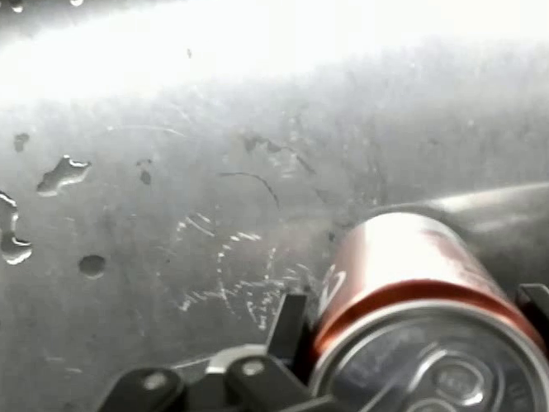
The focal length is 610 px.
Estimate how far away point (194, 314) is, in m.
0.23
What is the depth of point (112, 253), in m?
0.23
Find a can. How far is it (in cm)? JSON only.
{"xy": [429, 359], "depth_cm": 12.6}
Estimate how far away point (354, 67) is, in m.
0.21
